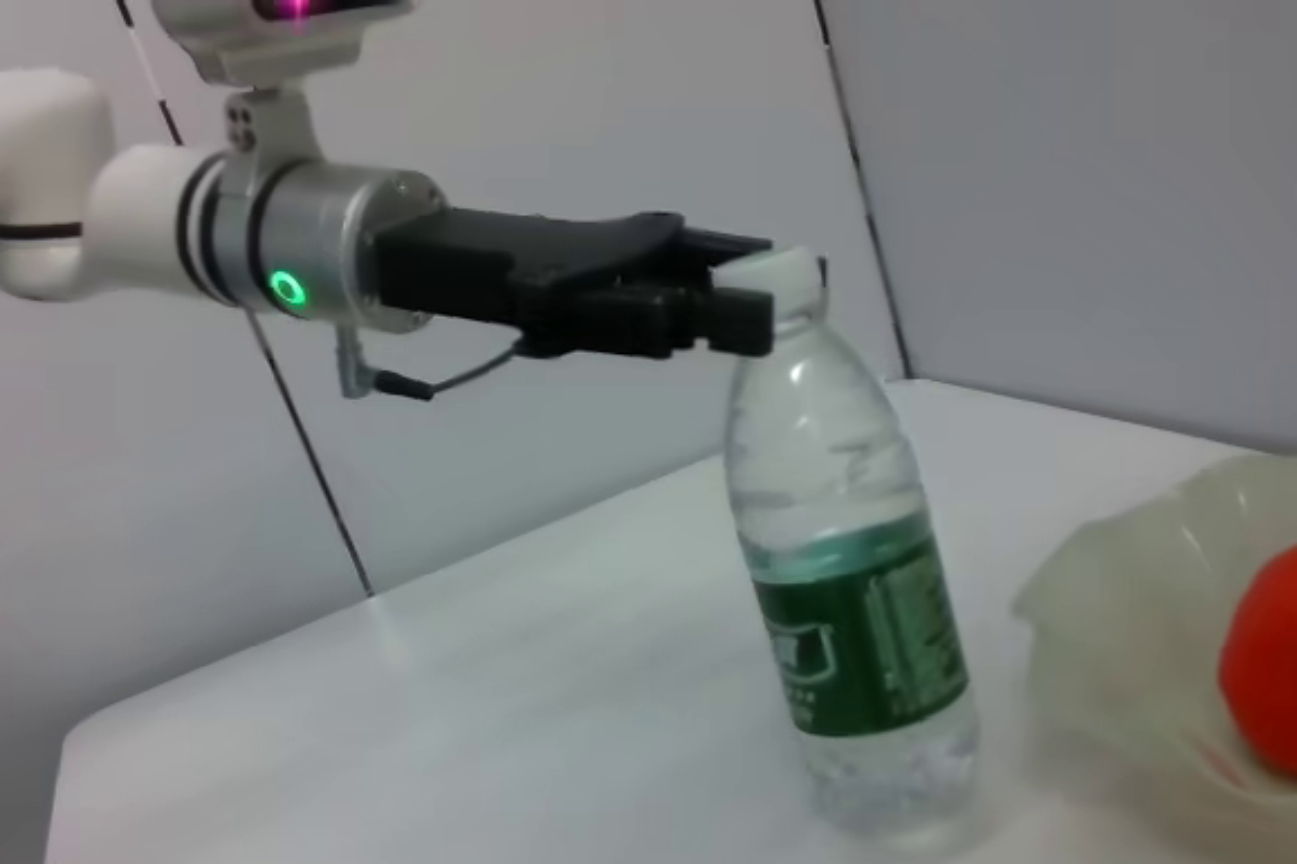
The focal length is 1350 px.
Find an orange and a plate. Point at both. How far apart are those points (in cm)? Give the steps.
Orange: at (1291, 656), depth ≈ 40.3 cm
Plate: at (1147, 607), depth ≈ 48.5 cm
Difference in the image plane ≈ 1.6 cm
Depth difference = 48.5 − 40.3 = 8.2 cm
Straight-line distance = √(difference in the image plane² + depth difference²) = √(1.6² + 8.2²) = 8.4 cm
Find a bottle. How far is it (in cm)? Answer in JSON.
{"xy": [856, 607], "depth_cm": 41.9}
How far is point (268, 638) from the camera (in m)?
0.869
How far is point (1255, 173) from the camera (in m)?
0.602
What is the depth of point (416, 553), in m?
0.897
